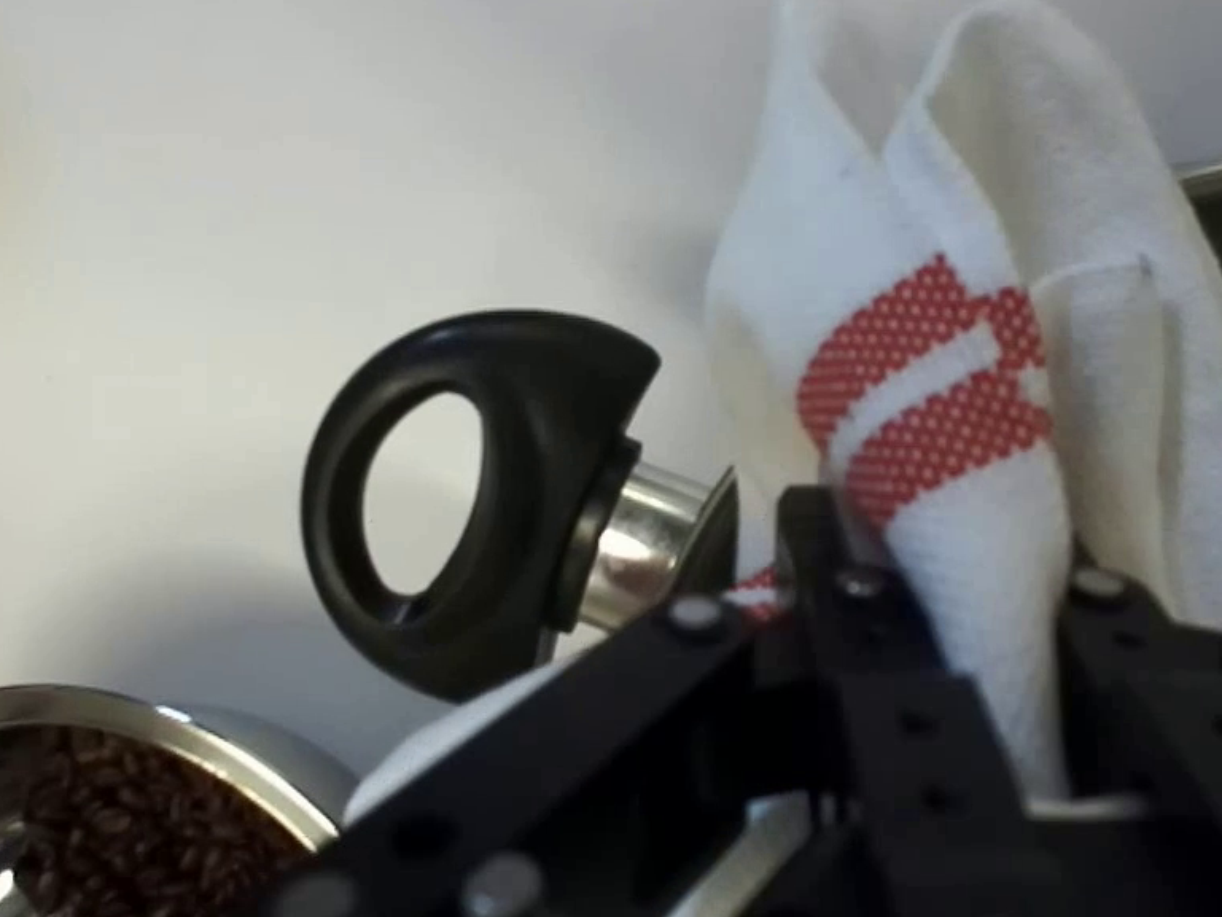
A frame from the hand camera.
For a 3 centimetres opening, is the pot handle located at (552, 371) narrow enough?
no
